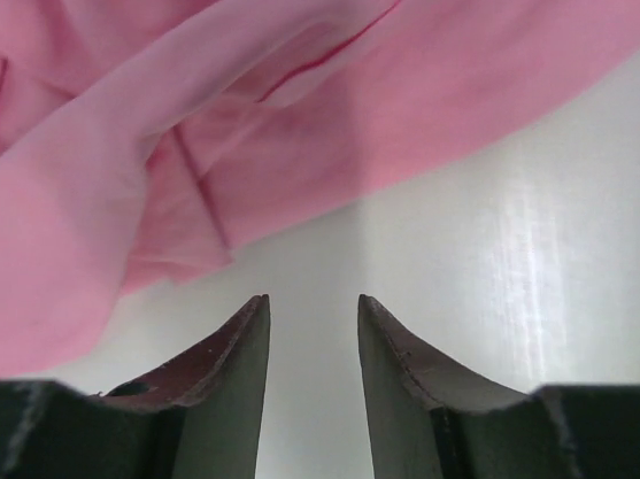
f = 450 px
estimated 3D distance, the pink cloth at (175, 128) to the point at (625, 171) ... 20 cm
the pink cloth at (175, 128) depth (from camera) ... 20 cm
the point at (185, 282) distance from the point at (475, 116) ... 16 cm
